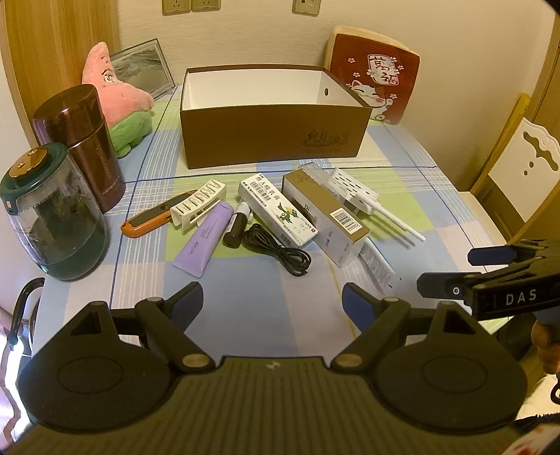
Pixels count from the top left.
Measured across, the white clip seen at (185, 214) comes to 0.032 metres.
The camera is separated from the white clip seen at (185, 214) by 0.325 metres.
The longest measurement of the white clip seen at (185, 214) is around 0.091 metres.
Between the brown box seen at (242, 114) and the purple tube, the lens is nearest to the purple tube.
